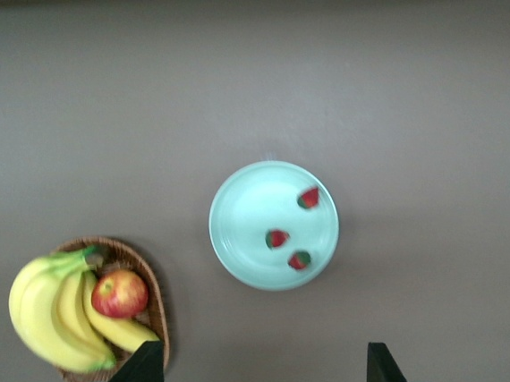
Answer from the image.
The real width of the plate is roughly 19.8 centimeters.
The apple sits 50.8 centimeters from the camera.
